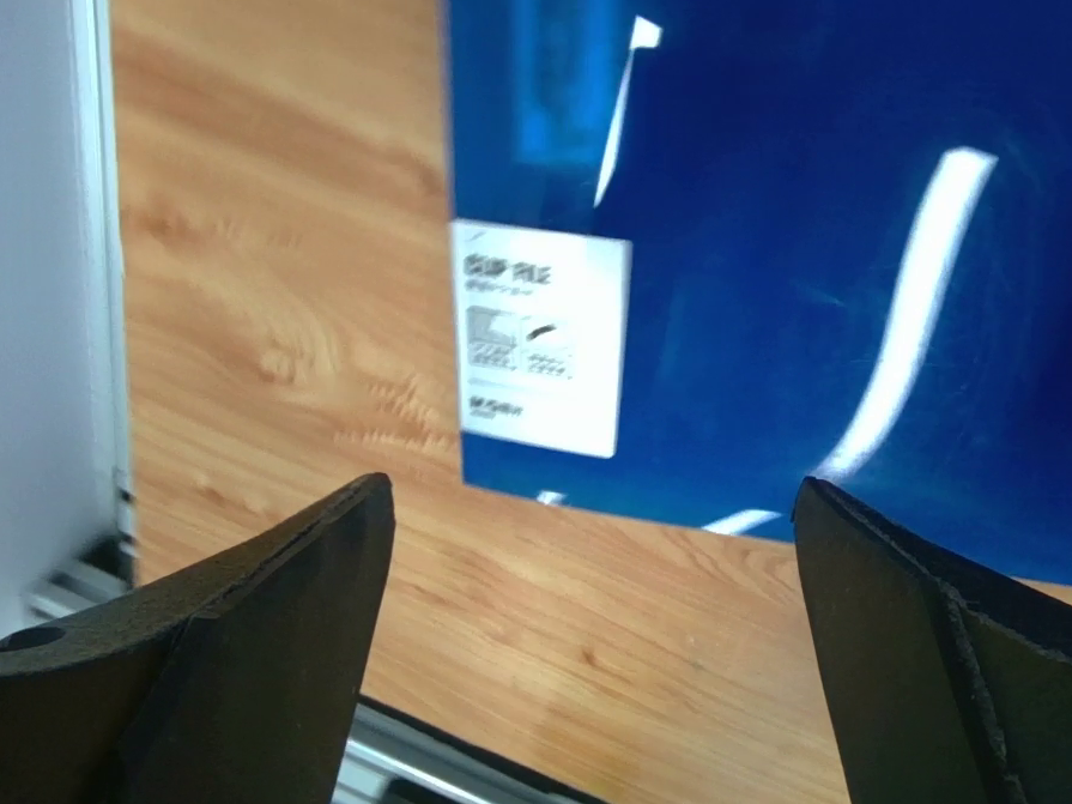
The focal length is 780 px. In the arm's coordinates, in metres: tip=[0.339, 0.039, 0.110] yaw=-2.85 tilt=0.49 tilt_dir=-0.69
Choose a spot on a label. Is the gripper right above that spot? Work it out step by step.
Label: pixel (541, 279)
Where the gripper would land: (688, 324)
Gap right in the image ≈ -0.042 m
Gap up in the image ≈ 0.012 m
Image right, in the arm's axes = (cos(yaw), sin(yaw)) = (cos(-2.85), sin(-2.85)) = (-0.958, -0.287)
Image up, in the arm's axes = (-sin(yaw), cos(yaw)) = (0.287, -0.958)
Move = gap right × image right + gap up × image up = -0.042 × (-0.958, -0.287) + 0.012 × (0.287, -0.958) = (0.044, 0.001) m
New position = tip + move = (0.339, 0.039) + (0.044, 0.001) = (0.383, 0.040) m
Length of the move = √(0.044² + 0.001²) = 0.044 m
Lined up (within 0.02 m)? 0.044 ≥ 0.02, so no
